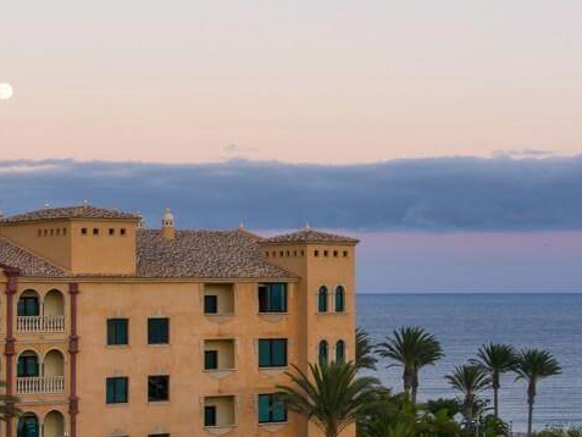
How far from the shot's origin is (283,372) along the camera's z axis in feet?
200

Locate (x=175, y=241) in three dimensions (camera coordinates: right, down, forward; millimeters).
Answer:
(-4965, 967, 62947)

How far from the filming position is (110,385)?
57.7 m

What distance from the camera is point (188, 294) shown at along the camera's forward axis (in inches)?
2341

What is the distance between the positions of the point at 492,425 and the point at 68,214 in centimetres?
2732

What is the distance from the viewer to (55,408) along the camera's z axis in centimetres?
5612

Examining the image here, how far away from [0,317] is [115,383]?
17.8 feet

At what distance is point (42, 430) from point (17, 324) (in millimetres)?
4197

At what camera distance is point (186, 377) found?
59203mm

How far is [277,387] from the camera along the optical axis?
59652 millimetres

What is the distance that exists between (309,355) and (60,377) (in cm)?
1060

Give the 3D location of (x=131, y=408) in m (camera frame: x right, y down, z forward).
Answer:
(-6.30, 7.48, 57.91)

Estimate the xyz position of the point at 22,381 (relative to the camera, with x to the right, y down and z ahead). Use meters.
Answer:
(-10.16, 6.16, 55.56)

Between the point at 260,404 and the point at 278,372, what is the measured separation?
4.99ft

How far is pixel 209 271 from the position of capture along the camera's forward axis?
6004 centimetres

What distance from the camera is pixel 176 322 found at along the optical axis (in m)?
59.2

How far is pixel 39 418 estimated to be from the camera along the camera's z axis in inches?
2199

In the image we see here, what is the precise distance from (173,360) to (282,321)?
5122 mm
